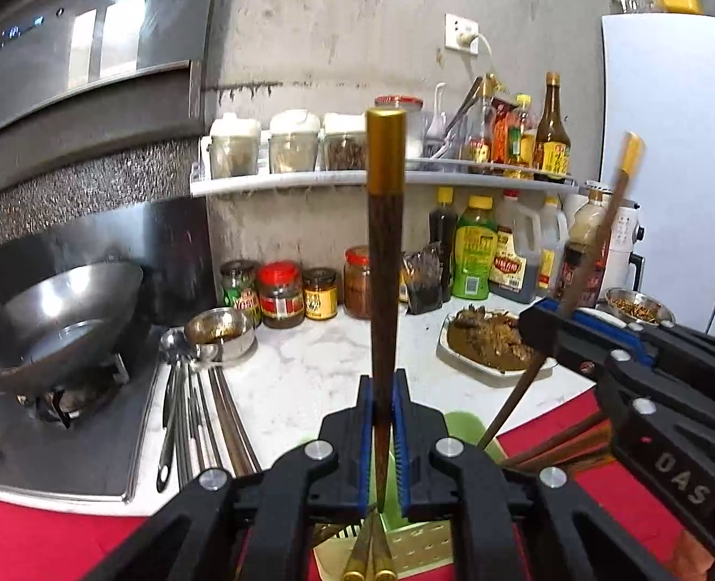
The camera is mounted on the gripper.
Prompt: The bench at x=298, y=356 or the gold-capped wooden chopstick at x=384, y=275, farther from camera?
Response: the bench

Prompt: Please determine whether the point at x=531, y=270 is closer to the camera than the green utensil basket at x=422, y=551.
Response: no

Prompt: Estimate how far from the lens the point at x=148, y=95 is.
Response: roughly 41.7 centimeters

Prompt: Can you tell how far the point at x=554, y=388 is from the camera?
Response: roughly 44.9 centimeters

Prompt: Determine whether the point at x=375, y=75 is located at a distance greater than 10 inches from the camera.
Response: yes

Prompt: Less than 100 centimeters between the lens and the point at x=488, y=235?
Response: yes

